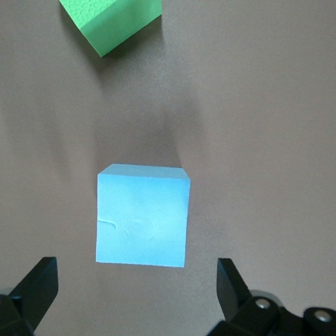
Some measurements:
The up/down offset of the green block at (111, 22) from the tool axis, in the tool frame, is sixteen centimetres up.
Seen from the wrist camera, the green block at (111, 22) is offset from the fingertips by two centimetres to the left.
